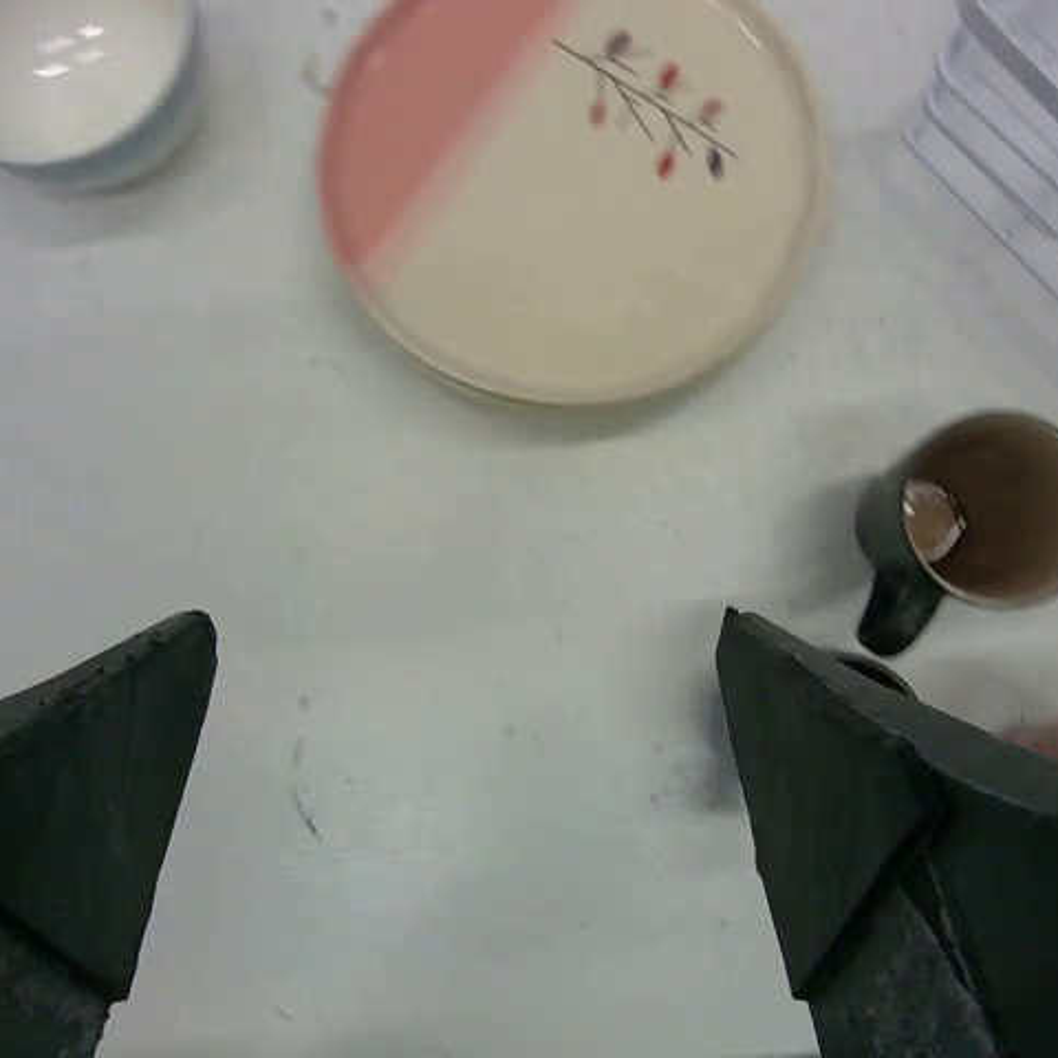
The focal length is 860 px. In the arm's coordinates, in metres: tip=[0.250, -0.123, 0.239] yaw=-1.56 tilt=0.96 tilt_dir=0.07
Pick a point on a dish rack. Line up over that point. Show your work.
Dish rack: pixel (1037, 164)
Going straight down, the gripper lands at: (520, 650)
Gap right in the picture ~ 0.230 m
Gap up in the picture ~ 0.216 m
Picture right, in the arm's axes = (cos(yaw), sin(yaw)) = (cos(-1.56), sin(-1.56)) = (0.011, -1.000)
Picture up, in the arm's axes = (-sin(yaw), cos(yaw)) = (1.000, 0.011)
Move = gap right * picture right + gap up * picture up = 0.230 * (0.011, -1.000) + 0.216 * (1.000, 0.011) = (0.219, -0.228) m
Goal = tip + move = (0.250, -0.123) + (0.219, -0.228) = (0.469, -0.351) m
Length of the move = sqrt(0.219**2 + (-0.228)**2) = 0.316 m
Lined up before the move (within 0.02 m)? 0.316 >= 0.02, so no
